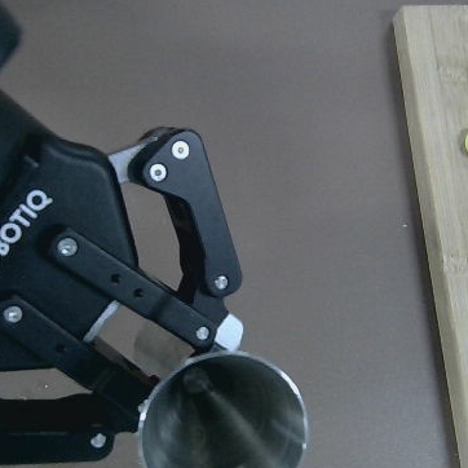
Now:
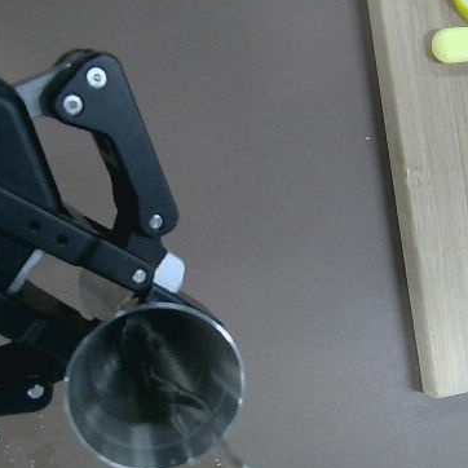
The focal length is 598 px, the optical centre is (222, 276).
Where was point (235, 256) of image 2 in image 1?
[276, 333]
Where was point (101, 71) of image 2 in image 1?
[185, 145]
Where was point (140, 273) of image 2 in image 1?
[203, 330]
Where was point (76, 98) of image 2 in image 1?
[161, 167]
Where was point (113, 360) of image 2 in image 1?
[174, 412]
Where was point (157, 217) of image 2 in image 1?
[222, 278]
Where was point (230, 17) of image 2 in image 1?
[277, 112]
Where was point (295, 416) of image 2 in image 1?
out of view
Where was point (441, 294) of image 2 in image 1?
out of view
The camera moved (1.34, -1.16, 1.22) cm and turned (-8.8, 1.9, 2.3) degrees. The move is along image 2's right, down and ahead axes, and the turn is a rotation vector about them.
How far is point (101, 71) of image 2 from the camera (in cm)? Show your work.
Match in image 1: (185, 145)
Lens distortion: small
Corrected for the turn = (185, 145) rotated by (8.8, -1.9, -2.3) degrees = (155, 46)
Disparity in x = 155 - 101 = 54 px
Pixels from centre = 155 - 222 = -67 px
Depth = (focal length * move right - pixels from centre * move ahead) / disparity = (598 * 1.34 - (-67) * 1.22) / 54 = (801.32 - (-81.74)) / 54 = 883.06 / 54 = 16.4 cm
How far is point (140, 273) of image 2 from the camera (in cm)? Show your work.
Match in image 1: (203, 330)
Lens distortion: small
Corrected for the turn = (203, 330) rotated by (8.8, -1.9, -2.3) degrees = (183, 239)
Disparity in x = 183 - 140 = 43 px
Pixels from centre = 183 - 222 = -39 px
Depth = (focal length * move right - pixels from centre * move ahead) / disparity = (598 * 1.34 - (-39) * 1.22) / 43 = (801.32 - (-47.58)) / 43 = 848.9 / 43 = 19.7 cm
